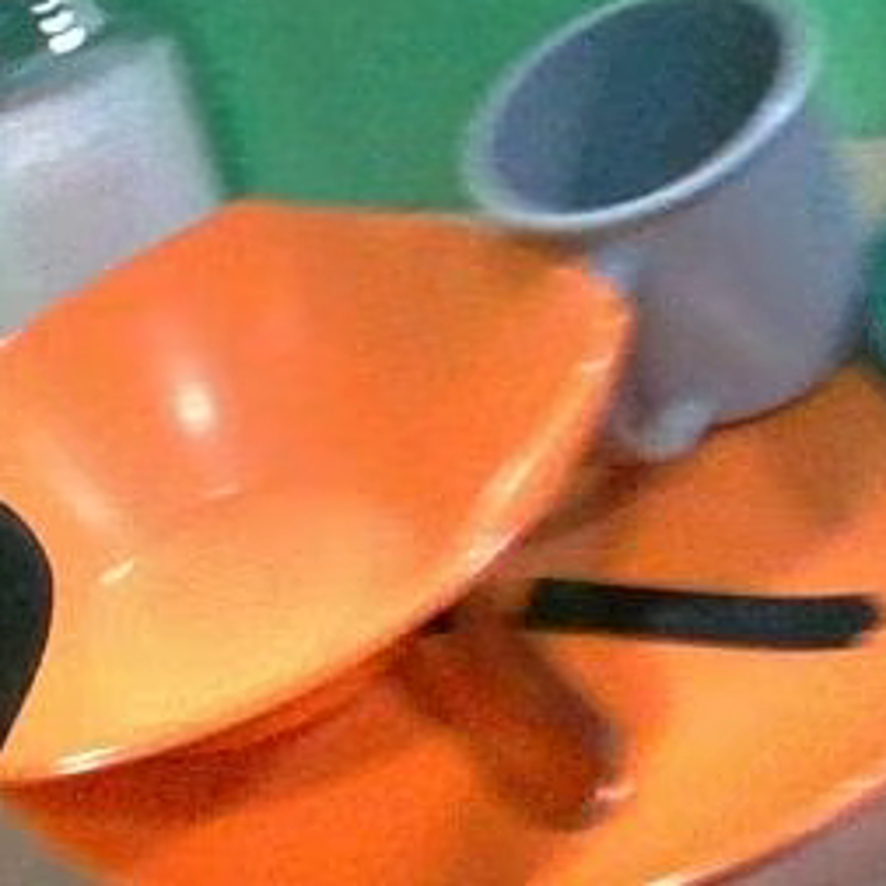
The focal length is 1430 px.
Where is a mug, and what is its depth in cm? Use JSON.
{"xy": [702, 225], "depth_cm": 29.8}
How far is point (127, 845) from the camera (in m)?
0.28
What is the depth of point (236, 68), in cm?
49.6
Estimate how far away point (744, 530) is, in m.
0.31
